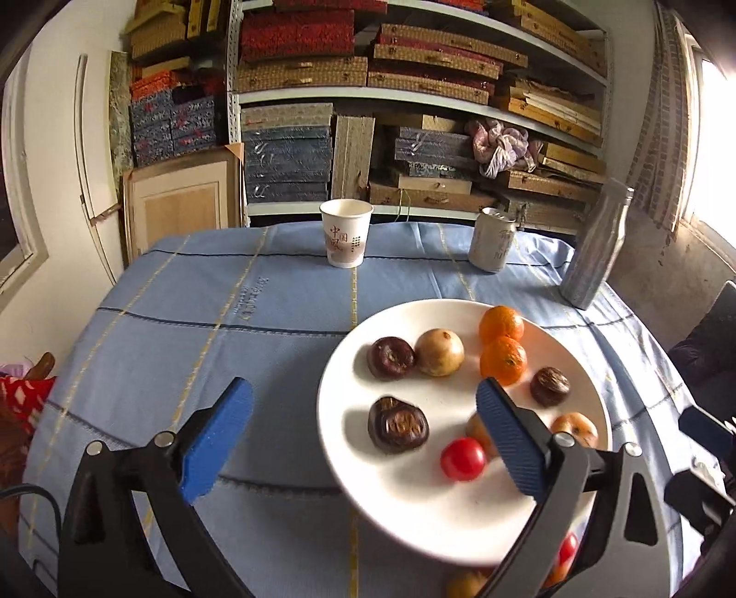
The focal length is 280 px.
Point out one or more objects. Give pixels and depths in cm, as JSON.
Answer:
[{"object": "dark wrinkled fruit", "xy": [398, 424], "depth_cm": 18.3}, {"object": "white plate", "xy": [350, 387], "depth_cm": 22.4}]

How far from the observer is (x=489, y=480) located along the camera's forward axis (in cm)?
16.5

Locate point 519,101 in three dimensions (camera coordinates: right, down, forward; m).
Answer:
(0.684, -0.885, 0.863)

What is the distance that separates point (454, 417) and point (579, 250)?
33.5cm

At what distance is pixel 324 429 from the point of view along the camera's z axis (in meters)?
0.169

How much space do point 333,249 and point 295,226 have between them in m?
0.142

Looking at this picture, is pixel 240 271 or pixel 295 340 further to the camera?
pixel 240 271

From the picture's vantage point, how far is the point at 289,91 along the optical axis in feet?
2.873

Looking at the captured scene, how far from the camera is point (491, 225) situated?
37.8 centimetres

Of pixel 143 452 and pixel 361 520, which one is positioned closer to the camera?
pixel 143 452

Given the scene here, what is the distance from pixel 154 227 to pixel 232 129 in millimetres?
565

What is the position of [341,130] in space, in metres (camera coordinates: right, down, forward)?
(-0.096, -0.731, 1.040)

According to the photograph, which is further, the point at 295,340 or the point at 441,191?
the point at 441,191

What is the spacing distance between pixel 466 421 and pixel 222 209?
118.2 cm

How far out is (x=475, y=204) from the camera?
1.228 metres

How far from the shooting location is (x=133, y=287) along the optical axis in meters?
0.327

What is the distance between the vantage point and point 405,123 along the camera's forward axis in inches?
41.86

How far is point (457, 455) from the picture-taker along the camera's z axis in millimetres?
159
